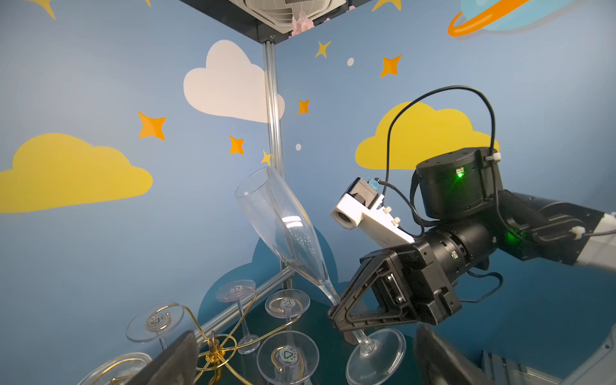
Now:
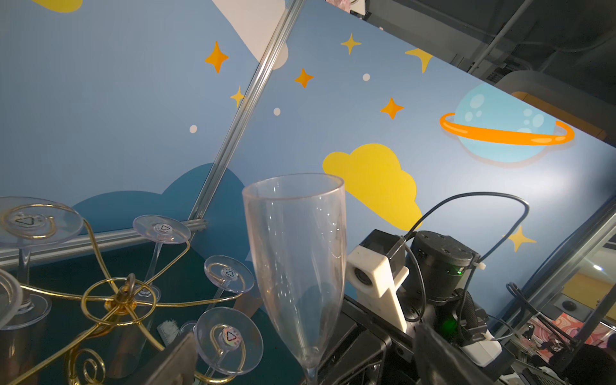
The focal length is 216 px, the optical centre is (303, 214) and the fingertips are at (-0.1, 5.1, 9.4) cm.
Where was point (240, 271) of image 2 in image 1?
[296, 296]
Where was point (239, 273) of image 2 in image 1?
[295, 298]
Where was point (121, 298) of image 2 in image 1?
[212, 350]
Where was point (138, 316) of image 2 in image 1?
[225, 359]
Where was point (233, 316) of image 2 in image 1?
[287, 337]
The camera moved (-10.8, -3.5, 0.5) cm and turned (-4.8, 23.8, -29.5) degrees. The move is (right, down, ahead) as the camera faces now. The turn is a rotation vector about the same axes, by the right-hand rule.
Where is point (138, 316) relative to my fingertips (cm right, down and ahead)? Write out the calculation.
Match in image 1: (225, 359)
Lens distortion: small, but non-square pixels can throw off triangulation
Depth by eye ≈ 22.8 cm
Right of the camera ≈ -17.4 cm
Down from the camera ≈ 9.9 cm
Offset = (right, down, depth) - fingertips = (-17.4, 9.9, 22.8) - (-0.1, 5.1, 9.4) = (-17.3, 4.8, 13.4) cm
Between the fingers? no
